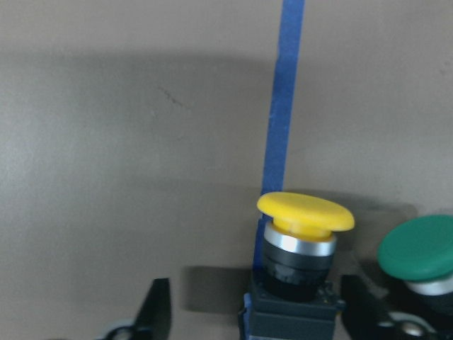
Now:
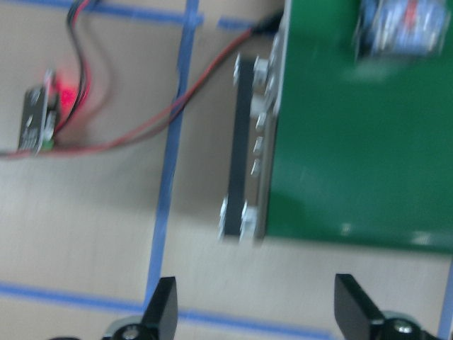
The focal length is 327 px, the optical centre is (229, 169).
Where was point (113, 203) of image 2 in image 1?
out of view
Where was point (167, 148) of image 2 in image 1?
out of view
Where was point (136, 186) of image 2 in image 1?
out of view
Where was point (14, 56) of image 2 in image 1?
out of view
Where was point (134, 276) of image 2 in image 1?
out of view
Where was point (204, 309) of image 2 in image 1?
out of view
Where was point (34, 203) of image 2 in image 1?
out of view
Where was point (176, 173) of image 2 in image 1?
out of view
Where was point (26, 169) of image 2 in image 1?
out of view
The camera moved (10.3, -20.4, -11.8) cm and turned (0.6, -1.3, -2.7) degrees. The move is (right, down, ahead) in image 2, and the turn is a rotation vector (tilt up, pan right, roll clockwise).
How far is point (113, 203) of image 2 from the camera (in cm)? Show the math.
Same point in image 1: out of view, so can't triangulate
Depth: about 26.7 cm
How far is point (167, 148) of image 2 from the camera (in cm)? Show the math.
Same point in image 1: out of view, so can't triangulate
Depth: about 26.5 cm
